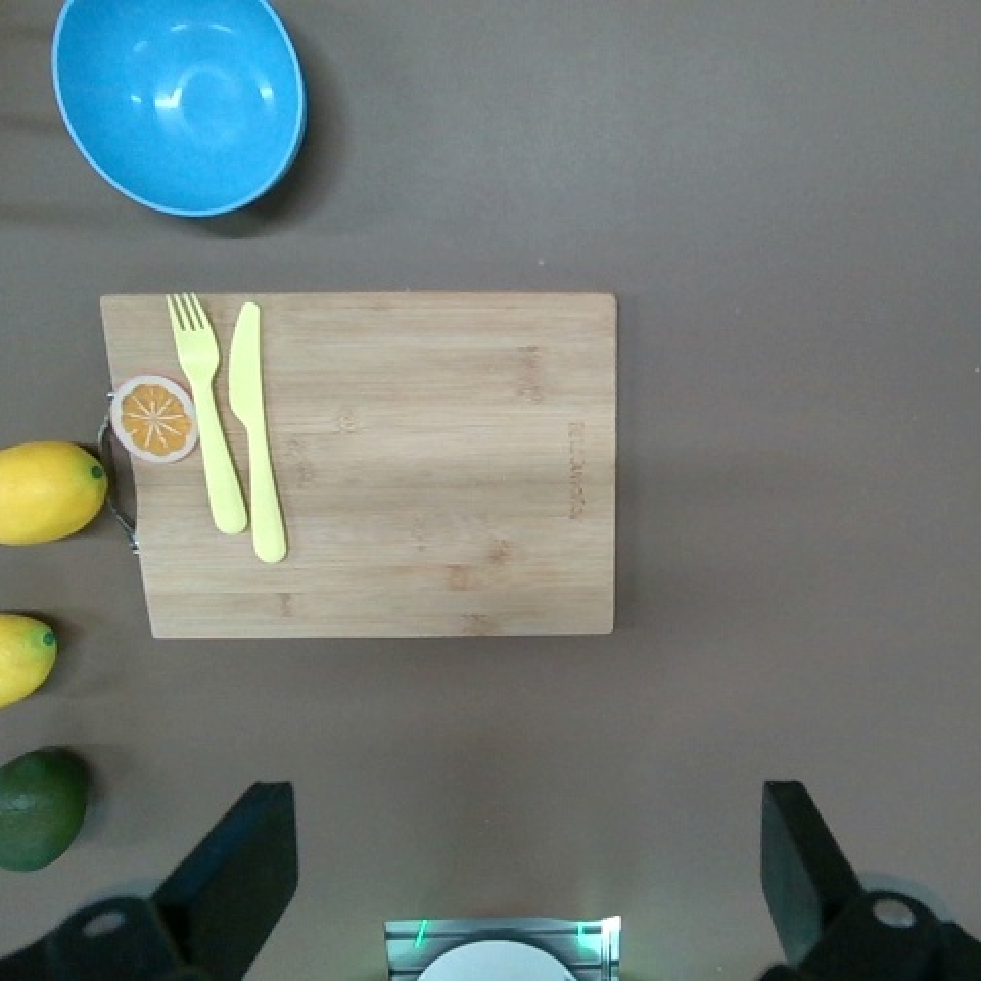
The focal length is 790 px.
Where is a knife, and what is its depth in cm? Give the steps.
Pixel: (244, 352)
Edge pixels: (239, 312), (267, 560)
Apparent size = sqrt((267 - 239)**2 + (560 - 312)**2) = 250 px
True size ~ 16.6 cm
Distance from the camera = focal length * true size / apparent size = 790 * 16.6 / 250 = 52.5 cm
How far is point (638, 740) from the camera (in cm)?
60.8
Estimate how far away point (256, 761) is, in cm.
60.1
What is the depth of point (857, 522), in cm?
57.0
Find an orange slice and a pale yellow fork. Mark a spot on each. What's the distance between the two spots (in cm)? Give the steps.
Orange slice: pixel (154, 419), depth ~ 51.7 cm
Pale yellow fork: pixel (195, 338), depth ~ 50.2 cm
Difference across the image ~ 6.1 cm
Depth difference = 51.7 - 50.2 = 1.5 cm
Distance = sqrt(difference across the image**2 + depth difference**2) = sqrt(6.1**2 + 1.5**2) = 6.3 cm
